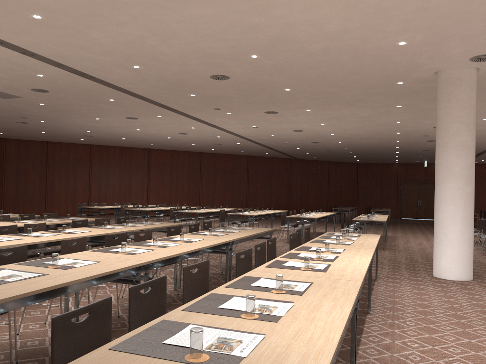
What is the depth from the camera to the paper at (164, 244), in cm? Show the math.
Edge pixels: (143, 243), (178, 245)
True size parallel to the image plane ~ 45.1 cm
Size in the image = sqrt((178 - 143)**2 + (245 - 243)**2) = 35 px
Focal length ~ 420 px
Distance = focal length * true size / size in the image = 420 * 45.1 / 35 = 541.2 cm
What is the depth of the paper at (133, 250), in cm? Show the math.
Edge pixels: (109, 249), (151, 251)
True size parallel to the image plane ~ 46.9 cm
Size in the image = sqrt((151 - 109)**2 + (251 - 249)**2) = 42 px
Distance = focal length * true size / size in the image = 420 * 46.9 / 42 = 469.0 cm
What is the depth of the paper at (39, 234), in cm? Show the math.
Edge pixels: (21, 233), (57, 235)
True size parallel to the image plane ~ 51.7 cm
Size in the image = sqrt((57 - 21)**2 + (235 - 233)**2) = 36 px
Distance = focal length * true size / size in the image = 420 * 51.7 / 36 = 603.2 cm
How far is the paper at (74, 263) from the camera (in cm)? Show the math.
Edge pixels: (43, 262), (98, 262)
True size parallel to the image plane ~ 50.2 cm
Size in the image = 98 - 43 = 55 px
Distance = focal length * true size / size in the image = 420 * 50.2 / 55 = 383.3 cm
